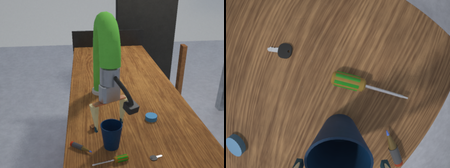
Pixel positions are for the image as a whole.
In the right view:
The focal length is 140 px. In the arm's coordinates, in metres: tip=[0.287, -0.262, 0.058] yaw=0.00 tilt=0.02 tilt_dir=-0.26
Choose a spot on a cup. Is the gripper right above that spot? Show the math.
Cup: pixel (338, 153)
Where the gripper would land: (341, 134)
Error right in the image ≈ -0.005 m
Error up in the image ≈ -0.020 m
Image right, in the arm's axes = (cos(yaw), sin(yaw)) = (cos(0.00), sin(0.00)) = (1.000, 0.000)
Image up, in the arm's axes = (-sin(yaw), cos(yaw)) = (0.000, 1.000)
Move = error right * image right + error up * image up = -0.005 * (1.000, 0.000) + (-0.020) * (0.000, 1.000) = (-0.005, -0.020) m
Goal = tip + move = (0.287, -0.262) + (-0.005, -0.020) = (0.282, -0.282) m
Length of the move = sqrt((-0.005)^2 + (-0.020)^2) = 0.021 m
Lined up (within 0.02 m)? 0.021 >= 0.02, so no
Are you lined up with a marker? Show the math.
Marker: pixel (394, 151)
Where the gripper would land: (341, 134)
Error right in the image ≈ 0.098 m
Error up in the image ≈ -0.033 m
Image right, in the arm's axes = (cos(yaw), sin(yaw)) = (cos(0.00), sin(0.00)) = (1.000, 0.000)
Image up, in the arm's axes = (-sin(yaw), cos(yaw)) = (0.000, 1.000)
Move = error right * image right + error up * image up = 0.098 * (1.000, 0.000) + (-0.033) * (0.000, 1.000) = (0.098, -0.033) m
Goal = tip + move = (0.287, -0.262) + (0.098, -0.033) = (0.385, -0.295) m
Length of the move = sqrt(0.098^2 + (-0.033)^2) = 0.103 m
Lined up (within 0.02 m)? 0.103 >= 0.02, so no
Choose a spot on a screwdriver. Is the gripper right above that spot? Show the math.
Screwdriver: pixel (357, 84)
Where the gripper would land: (341, 134)
Error right in the image ≈ 0.021 m
Error up in the image ≈ 0.091 m
Image right, in the arm's axes = (cos(yaw), sin(yaw)) = (cos(0.00), sin(0.00)) = (1.000, 0.000)
Image up, in the arm's axes = (-sin(yaw), cos(yaw)) = (0.000, 1.000)
Move = error right * image right + error up * image up = 0.021 * (1.000, 0.000) + 0.091 * (0.000, 1.000) = (0.021, 0.091) m
Goal = tip + move = (0.287, -0.262) + (0.021, 0.091) = (0.308, -0.171) m
Length of the move = sqrt(0.021^2 + 0.091^2) = 0.093 m
Lined up (within 0.02 m)? 0.093 >= 0.02, so no
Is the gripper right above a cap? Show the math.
Cap: pixel (236, 145)
Where the gripper would land: (341, 134)
Error right in the image ≈ -0.236 m
Error up in the image ≈ -0.042 m
Image right, in the arm's axes = (cos(yaw), sin(yaw)) = (cos(0.00), sin(0.00)) = (1.000, 0.000)
Image up, in the arm's axes = (-sin(yaw), cos(yaw)) = (0.000, 1.000)
Move = error right * image right + error up * image up = -0.236 * (1.000, 0.000) + (-0.042) * (0.000, 1.000) = (-0.236, -0.042) m
Goal = tip + move = (0.287, -0.262) + (-0.236, -0.042) = (0.051, -0.304) m
Length of the move = sqrt((-0.236)^2 + (-0.042)^2) = 0.240 m
Lined up (within 0.02 m)? 0.240 >= 0.02, so no
